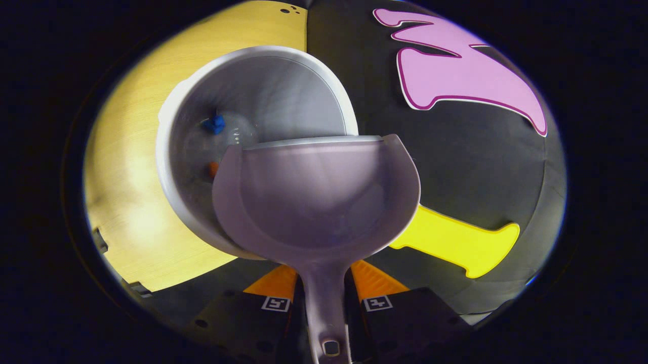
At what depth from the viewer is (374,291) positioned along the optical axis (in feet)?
0.249

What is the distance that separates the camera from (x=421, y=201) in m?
0.261

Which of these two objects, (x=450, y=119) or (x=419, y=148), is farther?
(x=419, y=148)

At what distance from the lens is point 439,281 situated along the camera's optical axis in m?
0.247

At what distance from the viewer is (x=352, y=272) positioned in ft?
0.339

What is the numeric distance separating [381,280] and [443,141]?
25.1cm

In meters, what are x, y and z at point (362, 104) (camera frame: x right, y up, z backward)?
(0.079, 0.192, -0.292)

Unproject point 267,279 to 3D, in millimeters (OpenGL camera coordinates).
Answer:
(-40, -74, -90)

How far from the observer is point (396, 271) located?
0.330 meters

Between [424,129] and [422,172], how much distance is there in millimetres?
86

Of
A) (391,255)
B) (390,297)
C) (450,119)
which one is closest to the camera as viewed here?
(390,297)

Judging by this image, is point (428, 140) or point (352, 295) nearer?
point (352, 295)

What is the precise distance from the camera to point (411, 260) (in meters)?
0.296

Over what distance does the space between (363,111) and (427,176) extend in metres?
0.193

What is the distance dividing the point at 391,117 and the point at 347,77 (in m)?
0.160

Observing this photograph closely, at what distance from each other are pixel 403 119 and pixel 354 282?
0.944ft

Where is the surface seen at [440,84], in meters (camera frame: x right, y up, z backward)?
(0.195, 0.194, -0.164)

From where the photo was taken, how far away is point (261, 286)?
3.17 inches

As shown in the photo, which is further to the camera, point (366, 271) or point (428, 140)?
point (428, 140)

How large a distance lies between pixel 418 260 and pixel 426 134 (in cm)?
29.8

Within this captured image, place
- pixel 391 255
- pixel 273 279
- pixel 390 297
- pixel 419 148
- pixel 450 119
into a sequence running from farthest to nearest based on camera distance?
pixel 391 255
pixel 419 148
pixel 450 119
pixel 273 279
pixel 390 297

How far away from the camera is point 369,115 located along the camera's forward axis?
289mm

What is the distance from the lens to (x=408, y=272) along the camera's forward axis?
30.6 centimetres
